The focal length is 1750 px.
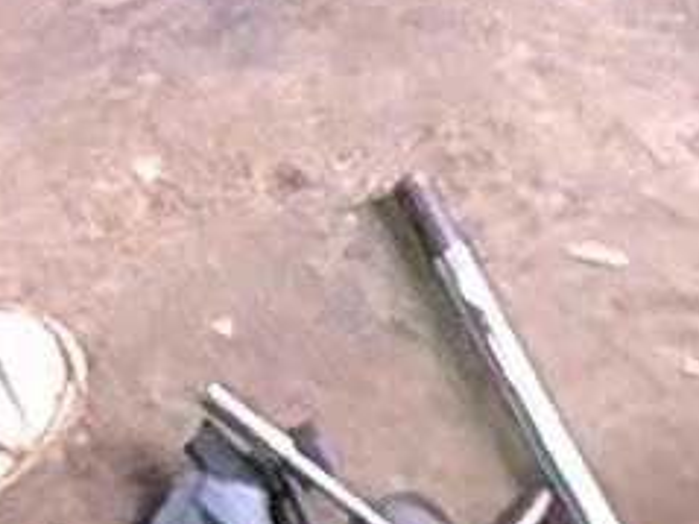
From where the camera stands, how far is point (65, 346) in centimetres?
83.6

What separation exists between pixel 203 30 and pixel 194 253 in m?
0.13

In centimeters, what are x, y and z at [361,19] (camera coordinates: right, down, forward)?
(0.6, -13.0, 95.3)

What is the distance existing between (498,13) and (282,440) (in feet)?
0.90

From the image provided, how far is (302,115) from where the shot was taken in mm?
931

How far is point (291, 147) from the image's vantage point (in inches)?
36.41

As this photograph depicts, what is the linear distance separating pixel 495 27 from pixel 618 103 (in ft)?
0.25

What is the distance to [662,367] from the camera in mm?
903

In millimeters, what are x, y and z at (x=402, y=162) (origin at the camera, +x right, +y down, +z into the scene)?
(26, -52, 926)

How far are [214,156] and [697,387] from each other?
0.878ft

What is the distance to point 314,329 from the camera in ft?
2.92

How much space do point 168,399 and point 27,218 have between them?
0.12 m

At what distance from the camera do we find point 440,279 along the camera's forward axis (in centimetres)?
89.1

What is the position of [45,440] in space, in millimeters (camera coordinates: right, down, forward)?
(-142, 84, 813)

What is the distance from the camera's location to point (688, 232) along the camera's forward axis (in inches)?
36.99

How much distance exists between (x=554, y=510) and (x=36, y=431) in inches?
9.85

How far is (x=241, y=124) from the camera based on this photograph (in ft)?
3.03

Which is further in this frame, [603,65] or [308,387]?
[603,65]

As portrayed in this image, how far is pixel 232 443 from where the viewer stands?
2.746 feet
